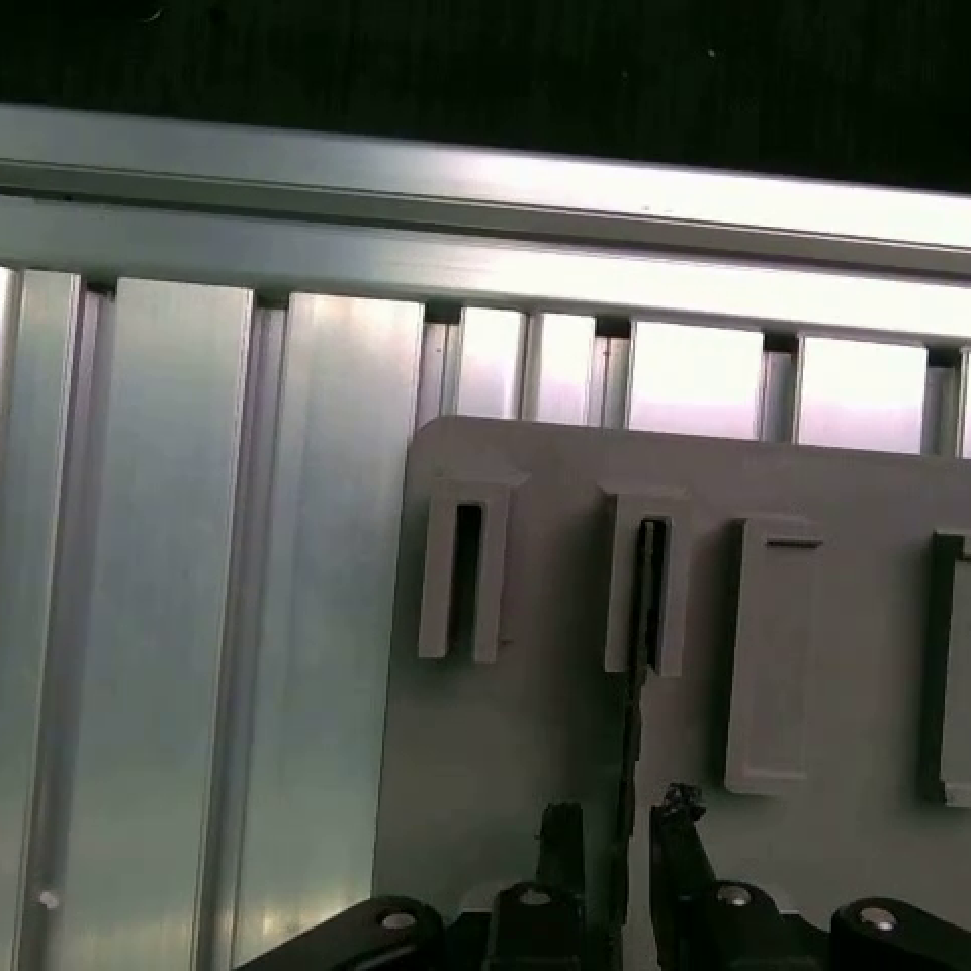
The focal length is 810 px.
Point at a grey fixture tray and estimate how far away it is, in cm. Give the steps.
Pixel: (903, 638)
Opposite edges: (792, 898), (831, 451)
Size in pixels = sqrt((831 - 792)**2 + (898 - 451)**2) = 449 px
Physical size ~ 10.1 cm
Depth = focal length * physical size / size in pixels = 810 * 10.1 / 449 = 18.2 cm
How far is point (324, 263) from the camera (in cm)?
18.3
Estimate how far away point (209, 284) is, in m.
0.18
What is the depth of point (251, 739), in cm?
18.1
